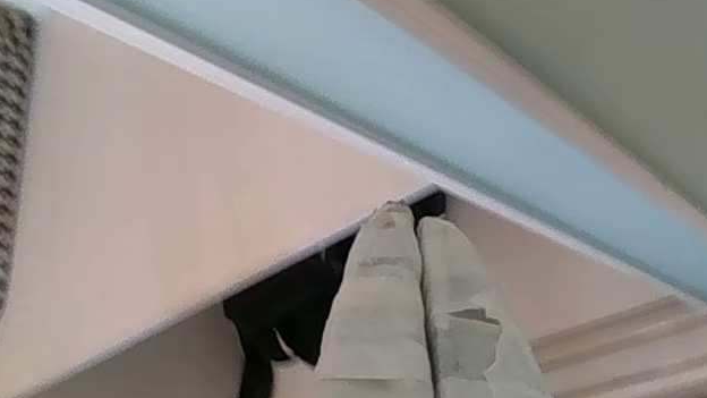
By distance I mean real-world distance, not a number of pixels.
the point at x=679, y=316 to the point at x=306, y=150 dist: 19.8 inches.
real distance the point at x=43, y=287 to the point at x=326, y=100: 24.6 inches.
camera-to-point at x=326, y=100 distance: 11.1 inches.
the point at x=198, y=383 z-depth: 44.5 inches.
Euclidean the point at x=198, y=383–the point at x=231, y=25: 38.6 inches.
the point at x=231, y=25 range from camera: 9.3 inches.
depth to the point at x=43, y=287: 31.3 inches.
